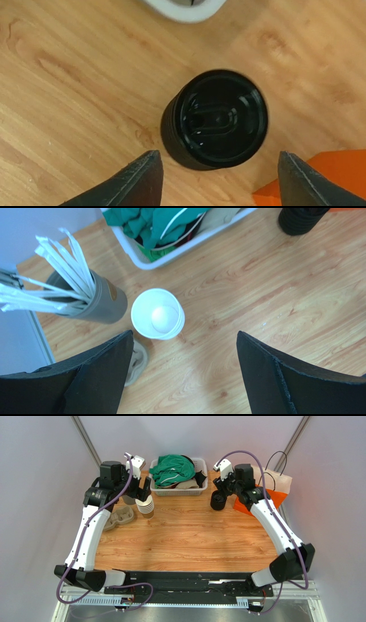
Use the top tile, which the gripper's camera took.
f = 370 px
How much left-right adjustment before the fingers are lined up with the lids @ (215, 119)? Left by 6 mm.
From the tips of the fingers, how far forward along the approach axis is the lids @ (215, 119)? About 139 mm.
